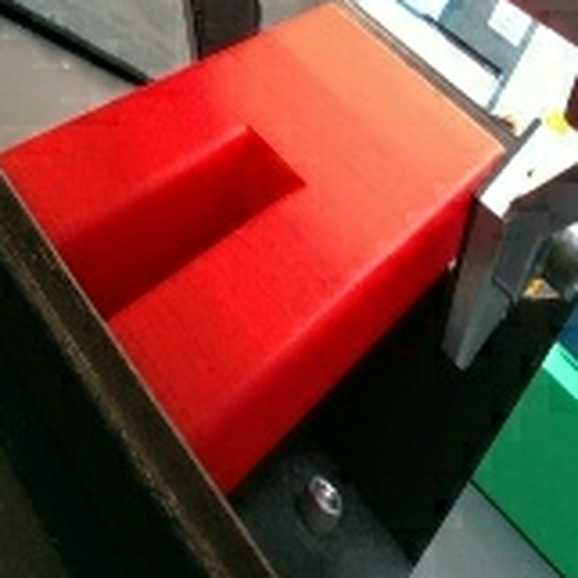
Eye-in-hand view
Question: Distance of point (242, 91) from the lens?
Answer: 13.3cm

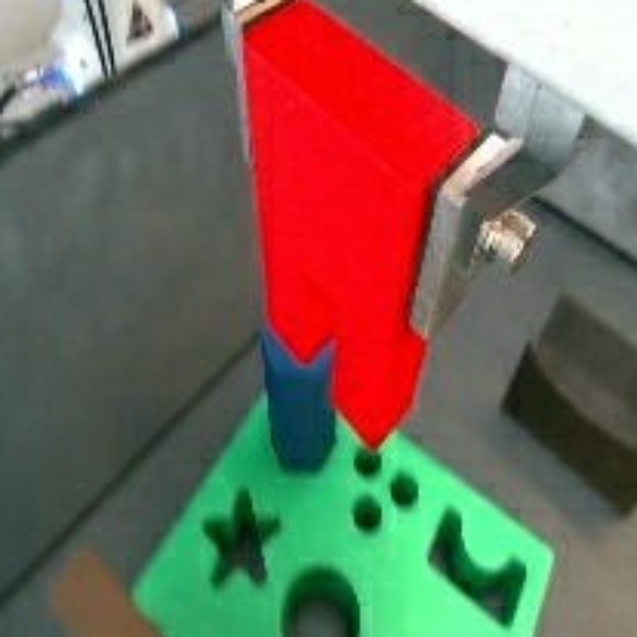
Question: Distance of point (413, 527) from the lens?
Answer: 34.5cm

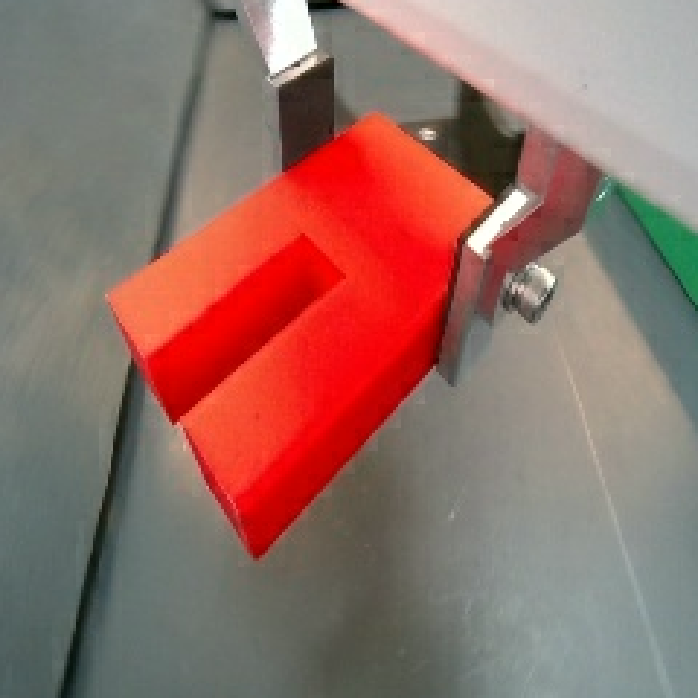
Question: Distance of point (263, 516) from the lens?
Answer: 10.7cm

